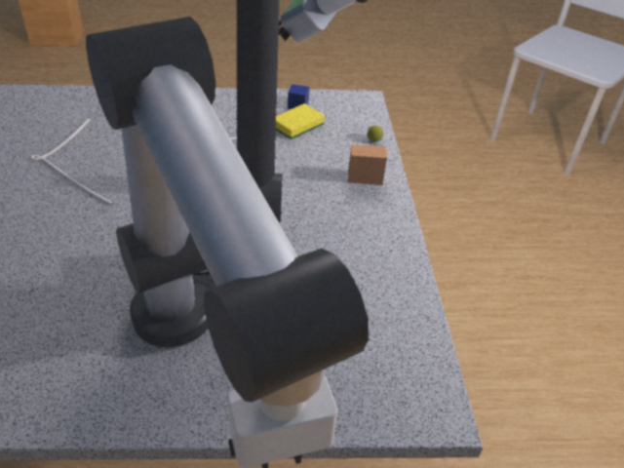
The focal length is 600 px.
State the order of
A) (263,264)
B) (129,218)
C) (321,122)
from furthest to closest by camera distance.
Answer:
(321,122) > (129,218) > (263,264)

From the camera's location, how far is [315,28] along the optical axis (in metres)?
1.00

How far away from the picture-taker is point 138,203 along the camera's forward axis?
0.78 metres

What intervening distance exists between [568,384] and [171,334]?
56.82 inches

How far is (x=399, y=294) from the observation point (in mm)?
1078

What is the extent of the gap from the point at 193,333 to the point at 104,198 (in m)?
0.43

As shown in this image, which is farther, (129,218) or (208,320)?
(129,218)

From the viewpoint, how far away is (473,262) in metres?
2.30

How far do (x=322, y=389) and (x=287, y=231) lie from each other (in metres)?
0.59

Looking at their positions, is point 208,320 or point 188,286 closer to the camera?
point 208,320

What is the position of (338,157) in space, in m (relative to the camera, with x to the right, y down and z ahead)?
(0.061, -0.176, 1.391)

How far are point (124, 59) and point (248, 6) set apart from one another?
28.4 centimetres

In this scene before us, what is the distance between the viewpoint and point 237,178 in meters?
0.56

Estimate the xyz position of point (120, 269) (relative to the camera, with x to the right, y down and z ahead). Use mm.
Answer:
(-349, 65, 1084)

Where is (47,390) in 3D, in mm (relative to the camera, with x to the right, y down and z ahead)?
(-397, 235, 888)

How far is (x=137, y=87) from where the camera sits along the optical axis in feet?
2.00

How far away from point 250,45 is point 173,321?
0.44m

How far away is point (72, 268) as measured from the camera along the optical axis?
1079 millimetres

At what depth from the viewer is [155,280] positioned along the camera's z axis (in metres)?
0.87

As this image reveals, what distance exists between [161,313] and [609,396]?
153.4 cm

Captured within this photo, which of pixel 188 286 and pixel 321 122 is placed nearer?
pixel 188 286

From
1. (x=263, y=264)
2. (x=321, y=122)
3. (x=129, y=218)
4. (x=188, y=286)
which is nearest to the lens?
(x=263, y=264)

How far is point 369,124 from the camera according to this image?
1.51 meters
